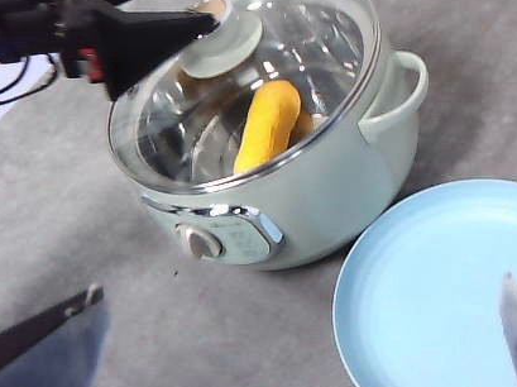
To be centred horizontally in the shot, must the plate at (483, 309) move to the right or to the left? -> Left.
To open up space between the gripper and the yellow corn at (264, 123), which way should the gripper move sideways? -> Right.
Horizontally, relative to the steamer at (312, 208), is the plate at (483, 309) left or right in the picture? -> Right.
When the plate at (483, 309) is moved to the steamer at (312, 208), is the motion up or down in the image? -> Up.
The yellow corn at (264, 123) stays where it is. Does the steamer at (312, 208) need to move up or down in the image to get there? -> Up.
